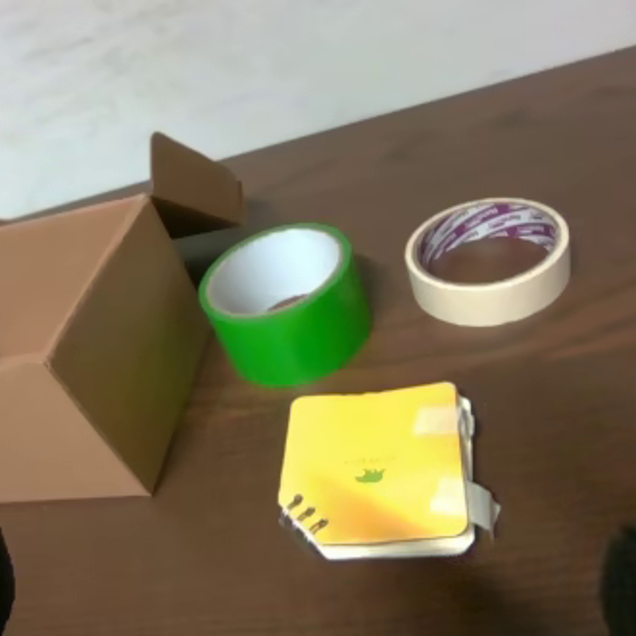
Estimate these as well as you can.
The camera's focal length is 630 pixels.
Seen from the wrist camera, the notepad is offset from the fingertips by 1.3 inches right.
